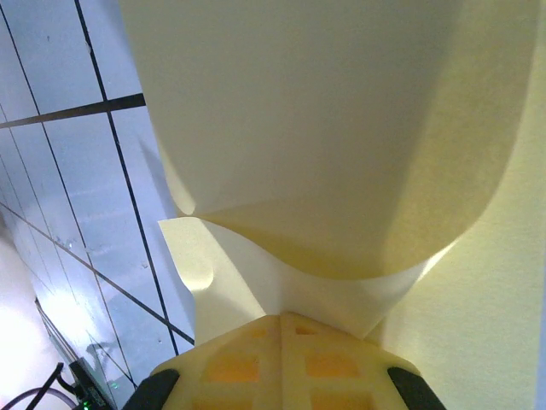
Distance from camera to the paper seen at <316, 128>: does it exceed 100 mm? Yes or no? No.
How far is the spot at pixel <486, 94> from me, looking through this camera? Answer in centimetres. I'd say 4.5 cm.
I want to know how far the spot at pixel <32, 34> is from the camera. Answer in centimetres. It's 15.6 cm away.
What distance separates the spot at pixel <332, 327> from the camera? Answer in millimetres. That's 81 mm.
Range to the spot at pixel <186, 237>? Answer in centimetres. I'd estimate 11.2 cm.
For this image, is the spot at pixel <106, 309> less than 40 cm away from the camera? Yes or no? Yes.
